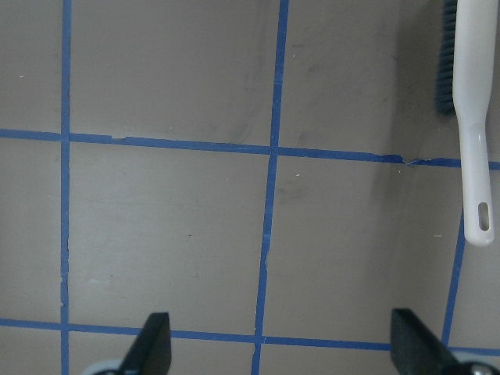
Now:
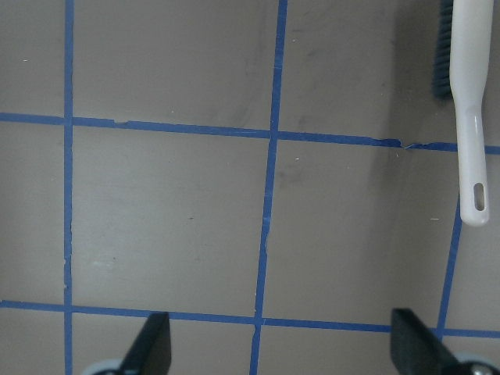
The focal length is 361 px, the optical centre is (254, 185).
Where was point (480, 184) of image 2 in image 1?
[485, 204]
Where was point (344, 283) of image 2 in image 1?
[345, 301]
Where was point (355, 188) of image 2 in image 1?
[357, 205]
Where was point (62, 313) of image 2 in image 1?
[58, 332]
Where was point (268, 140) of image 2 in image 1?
[268, 156]
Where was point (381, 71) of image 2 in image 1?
[383, 86]
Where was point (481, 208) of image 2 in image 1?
[486, 229]
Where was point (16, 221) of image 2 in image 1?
[12, 238]
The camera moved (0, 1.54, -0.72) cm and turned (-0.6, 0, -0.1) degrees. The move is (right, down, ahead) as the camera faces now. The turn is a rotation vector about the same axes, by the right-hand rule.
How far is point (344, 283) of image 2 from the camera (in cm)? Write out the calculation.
Match in image 1: (345, 301)
Lens distortion: small
Corrected for the turn = (345, 301) rotated by (0.6, 0, 0.1) degrees = (345, 297)
Parallax in y = 297 - 283 = 14 px
Pixels from centre = 297 - 185 = 112 px
Depth = (focal length · move down - pixels from centre · move ahead) / parallax = (361 · 1.54 - 112 · (-0.72)) / 14 = (555.94 - (-80.64)) / 14 = 636.58 / 14 = 45.5 cm
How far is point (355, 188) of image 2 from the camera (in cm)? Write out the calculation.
Match in image 1: (357, 205)
Lens distortion: small
Corrected for the turn = (357, 205) rotated by (0.6, 0, 0.1) degrees = (357, 201)
Parallax in y = 201 - 188 = 13 px
Pixels from centre = 201 - 185 = 16 px
Depth = (focal length · move down - pixels from centre · move ahead) / parallax = (361 · 1.54 - 16 · (-0.72)) / 13 = (555.94 - (-11.52)) / 13 = 567.46 / 13 = 43.7 cm
